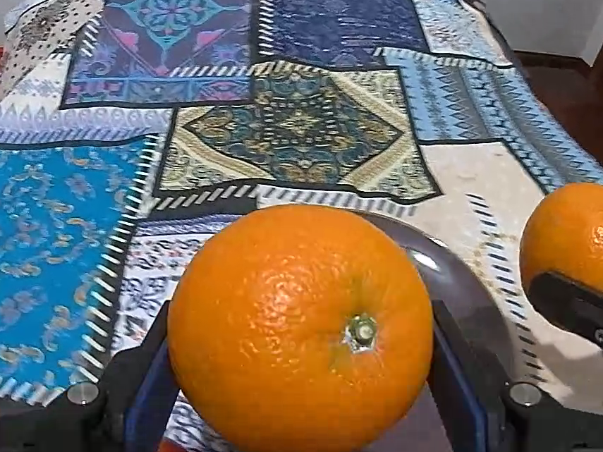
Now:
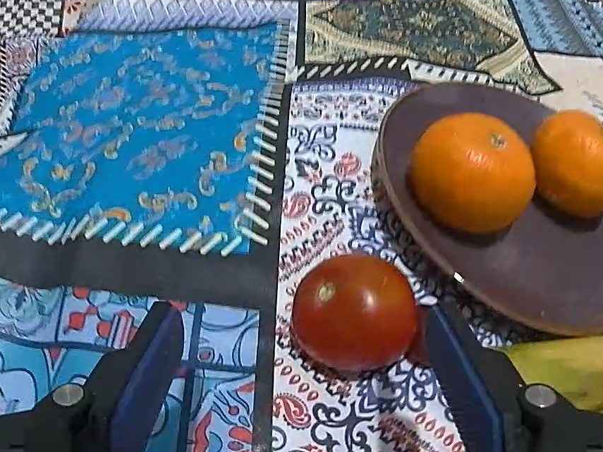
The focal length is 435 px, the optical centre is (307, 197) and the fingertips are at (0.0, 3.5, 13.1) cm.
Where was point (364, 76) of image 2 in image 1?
[208, 212]
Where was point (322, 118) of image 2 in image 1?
[155, 269]
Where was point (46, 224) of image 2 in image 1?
out of view
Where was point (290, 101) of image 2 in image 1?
[130, 248]
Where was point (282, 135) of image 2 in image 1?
[117, 288]
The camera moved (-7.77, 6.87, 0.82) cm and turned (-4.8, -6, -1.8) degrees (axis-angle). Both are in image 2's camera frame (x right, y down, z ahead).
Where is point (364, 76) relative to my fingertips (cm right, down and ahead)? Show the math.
In image 1: (208, 212)
Lens distortion: small
With the camera's turn undone = (208, 212) rotated by (4.8, 6, 1.8) degrees = (255, 173)
Shift in x = 255 − 364 = -109 px
Pixels from centre = 255 − 307 = -52 px
Depth = (focal length × move right − pixels from centre × move ahead) / shift = (435 × (-7.77) − (-52) × 0.82) / (-109) = (-3379.95 − (-42.64)) / (-109) = -3337.31 / (-109) = 30.6 cm
Right of the camera ≈ 4.2 cm
Down from the camera ≈ -8.8 cm
From the fingertips = (right, down, depth) − fingertips = (4.2, -8.8, 30.6) − (0.0, 3.5, 13.1) = (4.2, -12.3, 17.5) cm
Is that point where the fingertips would close? no
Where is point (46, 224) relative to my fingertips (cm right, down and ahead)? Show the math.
In image 1: out of view, so can't triangulate
Depth ≈ 20.4 cm
Right of the camera ≈ -14.0 cm
Down from the camera ≈ 1.4 cm
From the fingertips = (right, down, depth) − fingertips = (-14.0, 1.4, 20.4) − (0.0, 3.5, 13.1) = (-14.0, -2.1, 7.3) cm
Is that point where the fingertips would close? no
